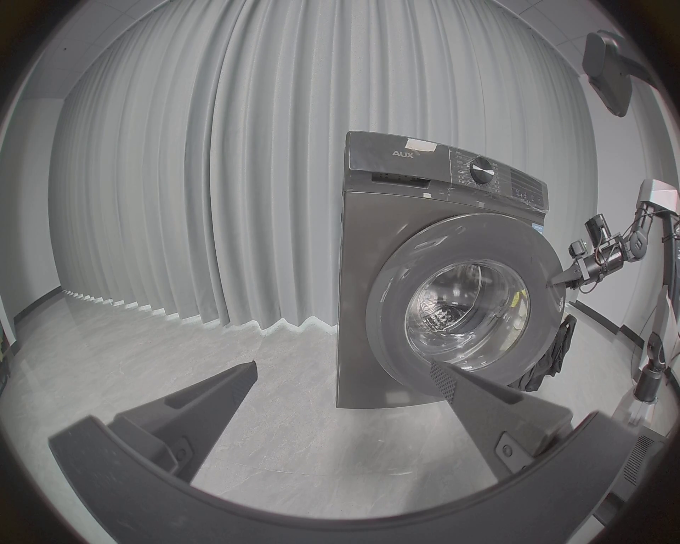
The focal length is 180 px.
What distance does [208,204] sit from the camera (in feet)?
2.521

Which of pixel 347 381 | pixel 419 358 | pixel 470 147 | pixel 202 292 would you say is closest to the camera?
pixel 419 358

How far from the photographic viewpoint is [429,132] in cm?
75.8

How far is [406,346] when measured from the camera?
45.5 centimetres

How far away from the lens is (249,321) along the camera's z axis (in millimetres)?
1070

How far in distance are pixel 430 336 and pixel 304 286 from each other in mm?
699

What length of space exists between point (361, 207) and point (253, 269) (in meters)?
0.755

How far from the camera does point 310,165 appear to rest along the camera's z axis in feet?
2.637

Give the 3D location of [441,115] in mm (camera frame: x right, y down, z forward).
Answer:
(522, -800, 688)

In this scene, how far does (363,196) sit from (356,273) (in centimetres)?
16.5

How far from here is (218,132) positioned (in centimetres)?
65.9

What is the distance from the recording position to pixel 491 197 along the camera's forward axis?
0.333 m

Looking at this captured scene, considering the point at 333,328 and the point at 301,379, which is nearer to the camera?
the point at 301,379

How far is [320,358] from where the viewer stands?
0.848 m

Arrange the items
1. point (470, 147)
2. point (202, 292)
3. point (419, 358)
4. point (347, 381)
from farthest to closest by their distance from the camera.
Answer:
point (202, 292)
point (470, 147)
point (347, 381)
point (419, 358)

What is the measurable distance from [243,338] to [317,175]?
95.2cm

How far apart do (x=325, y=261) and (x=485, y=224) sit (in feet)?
2.388

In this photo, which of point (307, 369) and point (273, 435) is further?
point (307, 369)

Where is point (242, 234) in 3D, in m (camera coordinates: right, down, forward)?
(-0.502, -0.189, 0.878)

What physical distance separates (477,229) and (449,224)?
7.4 cm

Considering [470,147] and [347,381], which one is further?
[470,147]

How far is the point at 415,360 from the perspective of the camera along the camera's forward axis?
0.462m

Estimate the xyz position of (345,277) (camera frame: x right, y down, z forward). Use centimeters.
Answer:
(1.3, 1.3, 40.7)
